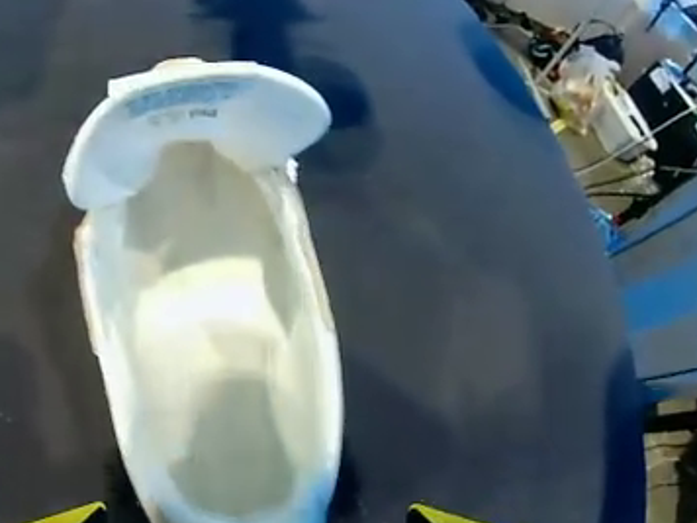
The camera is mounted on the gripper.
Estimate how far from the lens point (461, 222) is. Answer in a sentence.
Point (461, 222) lies at roughly 306 mm from the camera.
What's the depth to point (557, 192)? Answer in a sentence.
From the lens, point (557, 192) is about 362 mm away.
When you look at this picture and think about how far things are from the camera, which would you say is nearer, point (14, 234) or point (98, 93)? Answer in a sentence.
Between point (14, 234) and point (98, 93), the one that comes first in depth is point (14, 234).
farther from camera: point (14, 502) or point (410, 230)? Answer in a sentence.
Between point (14, 502) and point (410, 230), the object deeper in the scene is point (410, 230).
